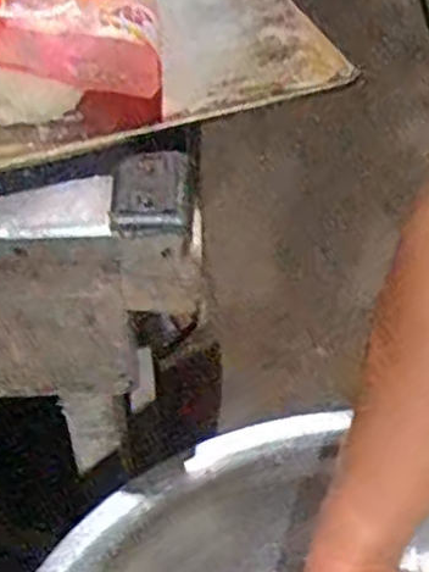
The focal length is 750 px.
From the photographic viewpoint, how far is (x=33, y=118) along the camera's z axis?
1.528 ft

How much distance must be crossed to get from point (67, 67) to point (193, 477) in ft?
0.88

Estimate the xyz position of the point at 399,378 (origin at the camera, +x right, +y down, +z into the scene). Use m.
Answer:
(0.101, 0.051, 0.411)

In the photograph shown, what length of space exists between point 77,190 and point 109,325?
9.8 cm

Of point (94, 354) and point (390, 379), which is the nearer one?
point (390, 379)

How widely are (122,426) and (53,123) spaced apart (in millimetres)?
265

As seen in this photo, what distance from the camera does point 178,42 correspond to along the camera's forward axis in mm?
548

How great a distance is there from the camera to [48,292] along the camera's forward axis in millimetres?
471

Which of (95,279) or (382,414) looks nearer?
(382,414)

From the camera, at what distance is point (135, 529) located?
1.567ft

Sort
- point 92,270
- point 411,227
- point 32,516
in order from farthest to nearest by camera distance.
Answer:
point 32,516 > point 92,270 > point 411,227

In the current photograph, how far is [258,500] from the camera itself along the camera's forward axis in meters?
0.54

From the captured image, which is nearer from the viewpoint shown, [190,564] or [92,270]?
[92,270]

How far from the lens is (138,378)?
0.55 metres

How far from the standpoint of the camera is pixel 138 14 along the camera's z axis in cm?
46.7

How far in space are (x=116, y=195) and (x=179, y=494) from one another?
202 mm

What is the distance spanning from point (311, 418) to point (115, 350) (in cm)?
14.7

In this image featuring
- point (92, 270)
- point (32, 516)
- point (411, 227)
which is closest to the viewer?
point (411, 227)

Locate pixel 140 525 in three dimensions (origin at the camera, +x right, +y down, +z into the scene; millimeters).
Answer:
(-49, 157, 479)

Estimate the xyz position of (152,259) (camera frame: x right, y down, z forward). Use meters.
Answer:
(-0.035, -0.014, 0.438)

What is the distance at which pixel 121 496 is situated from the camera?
1.571ft

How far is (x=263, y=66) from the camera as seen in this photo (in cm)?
50.4

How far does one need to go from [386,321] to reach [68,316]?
0.21 m
